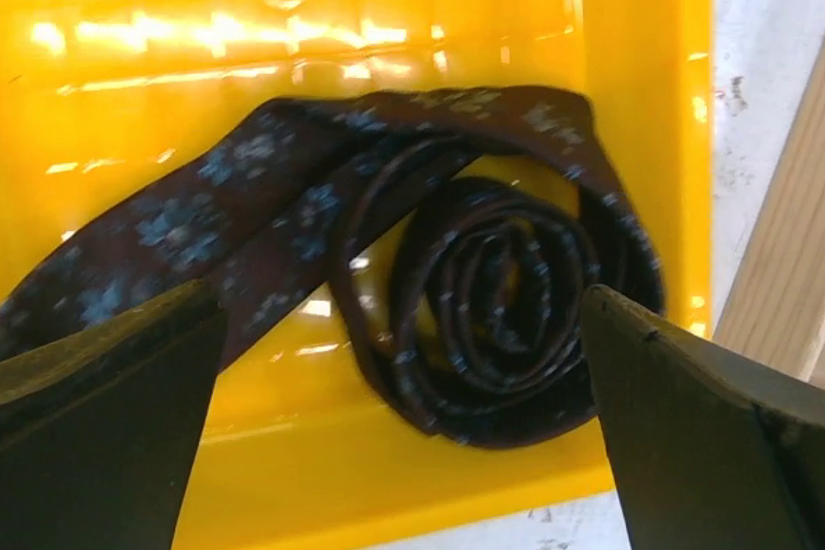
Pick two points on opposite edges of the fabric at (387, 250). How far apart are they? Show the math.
Physical size ≈ 18.8 cm
Endpoints: (103, 214), (662, 286)
Apparent size = √((662 - 103)² + (286 - 214)²) = 564 px
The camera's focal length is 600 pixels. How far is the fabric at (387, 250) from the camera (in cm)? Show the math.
Depth = focal length × physical size / apparent size = 600 × 18.8 / 564 = 20.0 cm
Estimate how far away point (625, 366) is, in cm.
11.5
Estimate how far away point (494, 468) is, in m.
0.212
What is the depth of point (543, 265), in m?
0.213
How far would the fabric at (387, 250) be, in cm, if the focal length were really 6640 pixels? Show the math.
Depth = focal length × physical size / apparent size = 6640 × 18.8 / 564 = 221.3 cm
